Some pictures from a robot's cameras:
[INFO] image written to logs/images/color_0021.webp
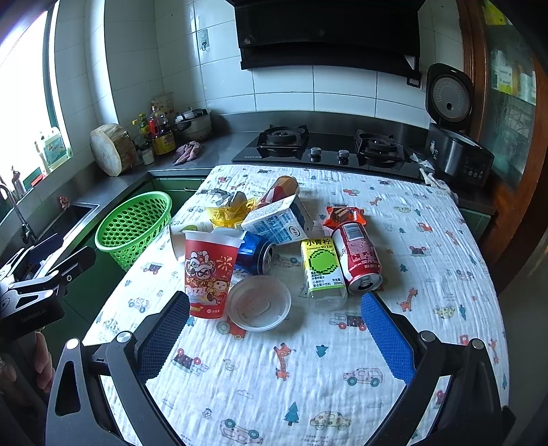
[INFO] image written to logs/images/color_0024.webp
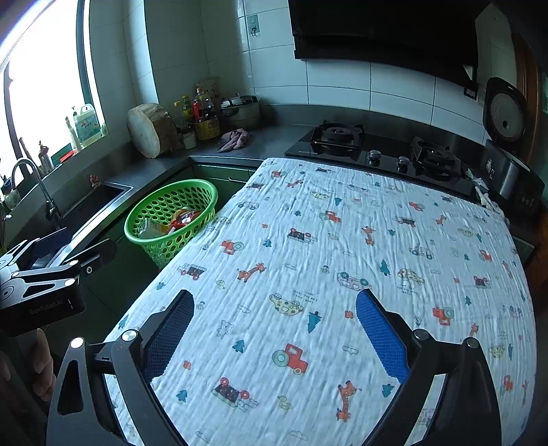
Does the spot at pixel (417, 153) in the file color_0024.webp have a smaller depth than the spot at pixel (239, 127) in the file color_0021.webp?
Yes.
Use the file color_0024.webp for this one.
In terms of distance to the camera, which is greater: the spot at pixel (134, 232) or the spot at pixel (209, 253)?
spot at pixel (134, 232)
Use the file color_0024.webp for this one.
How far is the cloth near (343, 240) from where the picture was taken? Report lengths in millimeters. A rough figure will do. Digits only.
368
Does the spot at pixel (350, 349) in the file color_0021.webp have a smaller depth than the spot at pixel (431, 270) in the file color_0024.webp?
Yes.
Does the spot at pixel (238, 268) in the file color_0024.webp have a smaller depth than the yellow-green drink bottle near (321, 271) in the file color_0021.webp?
No.
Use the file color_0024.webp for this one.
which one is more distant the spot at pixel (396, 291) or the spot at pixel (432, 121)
spot at pixel (432, 121)
